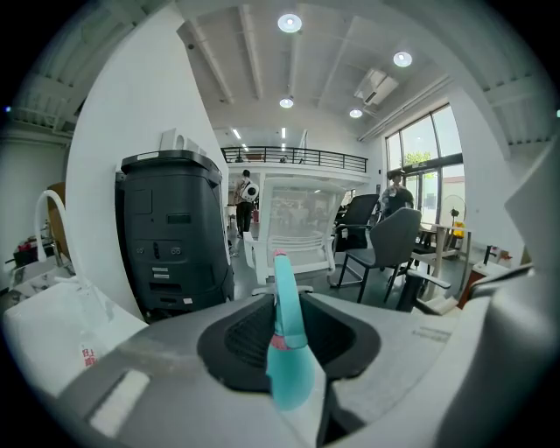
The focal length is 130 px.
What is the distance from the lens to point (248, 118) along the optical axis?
4.33 metres

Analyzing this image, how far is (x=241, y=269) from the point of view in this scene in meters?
1.54

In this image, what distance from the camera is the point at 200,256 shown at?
0.58 metres

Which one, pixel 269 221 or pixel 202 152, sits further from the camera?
pixel 202 152

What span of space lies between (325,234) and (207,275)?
0.70 m

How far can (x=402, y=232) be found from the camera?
0.65 meters

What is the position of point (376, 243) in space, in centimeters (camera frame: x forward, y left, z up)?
(70.5, -57.0, -10.5)

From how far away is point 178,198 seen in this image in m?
0.51

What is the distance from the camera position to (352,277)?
1.35 metres

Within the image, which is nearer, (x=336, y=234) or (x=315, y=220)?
(x=315, y=220)

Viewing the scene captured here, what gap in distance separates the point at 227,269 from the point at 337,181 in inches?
224.85

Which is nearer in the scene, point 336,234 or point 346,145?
point 336,234

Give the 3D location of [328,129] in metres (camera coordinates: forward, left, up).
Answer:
(4.607, -1.889, 4.073)

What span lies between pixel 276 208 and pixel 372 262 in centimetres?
71.7

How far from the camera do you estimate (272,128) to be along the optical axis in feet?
15.63

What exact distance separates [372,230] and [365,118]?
635.3 cm

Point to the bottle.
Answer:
(286, 351)

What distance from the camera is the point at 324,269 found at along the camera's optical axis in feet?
2.37
